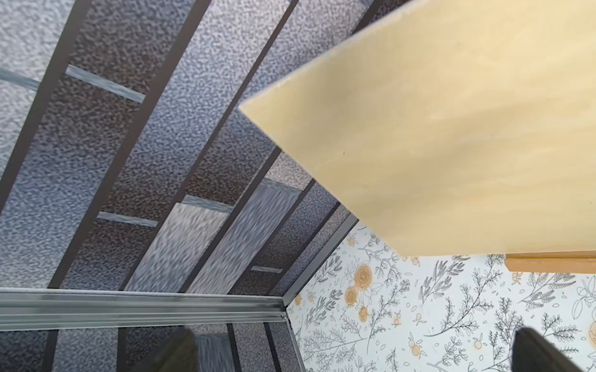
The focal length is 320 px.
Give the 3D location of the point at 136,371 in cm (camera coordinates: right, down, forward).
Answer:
(-3.7, 4.1, 8.9)

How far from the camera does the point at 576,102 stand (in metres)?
0.147

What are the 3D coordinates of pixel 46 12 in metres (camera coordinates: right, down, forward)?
(-0.225, -0.151, 0.327)

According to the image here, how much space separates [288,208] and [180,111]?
24.6cm

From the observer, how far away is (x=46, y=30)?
33.6 cm

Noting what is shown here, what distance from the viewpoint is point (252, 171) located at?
515 mm

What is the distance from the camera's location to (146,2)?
1.120 feet

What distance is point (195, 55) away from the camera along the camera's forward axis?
38.6 cm

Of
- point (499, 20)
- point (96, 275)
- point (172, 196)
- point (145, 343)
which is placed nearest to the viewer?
point (499, 20)

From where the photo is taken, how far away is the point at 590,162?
0.182 metres

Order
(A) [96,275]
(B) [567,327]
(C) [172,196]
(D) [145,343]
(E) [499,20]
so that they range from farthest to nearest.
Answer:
(D) [145,343] > (A) [96,275] > (C) [172,196] > (B) [567,327] > (E) [499,20]

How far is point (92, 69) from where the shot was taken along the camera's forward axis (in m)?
0.367

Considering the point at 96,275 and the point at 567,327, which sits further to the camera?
the point at 96,275

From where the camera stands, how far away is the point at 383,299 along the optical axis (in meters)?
0.529

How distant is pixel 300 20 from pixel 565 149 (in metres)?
0.320

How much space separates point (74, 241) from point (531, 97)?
547 mm

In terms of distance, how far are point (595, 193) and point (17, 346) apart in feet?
2.179

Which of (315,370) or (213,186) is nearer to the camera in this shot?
(213,186)

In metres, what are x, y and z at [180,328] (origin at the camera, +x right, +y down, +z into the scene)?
(-0.198, 0.230, 0.632)

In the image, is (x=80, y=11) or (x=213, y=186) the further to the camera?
(x=213, y=186)

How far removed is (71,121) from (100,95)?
42mm

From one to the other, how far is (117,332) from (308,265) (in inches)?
12.81

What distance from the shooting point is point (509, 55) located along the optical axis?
137 mm
